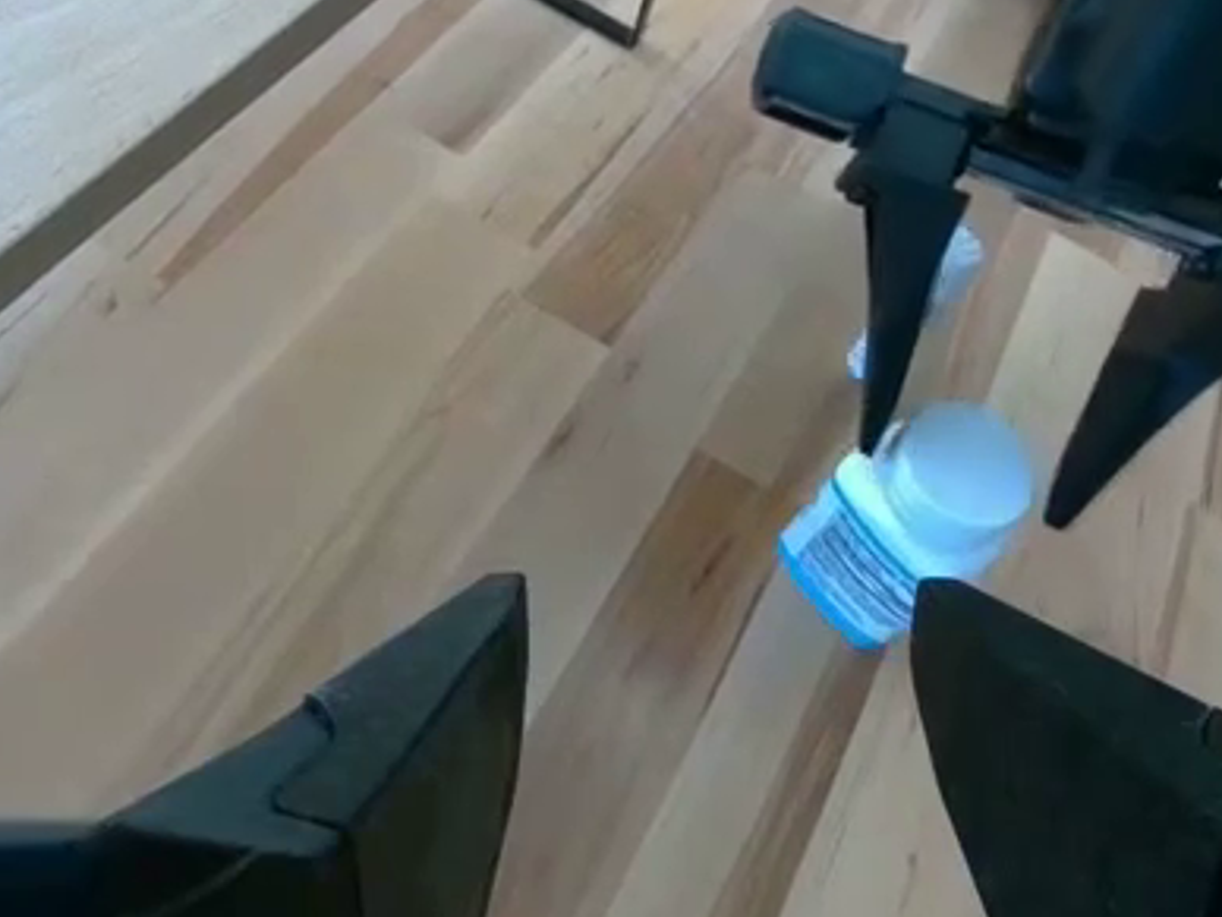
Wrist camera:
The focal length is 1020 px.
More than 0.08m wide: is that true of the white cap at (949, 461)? Nope.
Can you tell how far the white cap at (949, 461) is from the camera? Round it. Approximately 28cm.
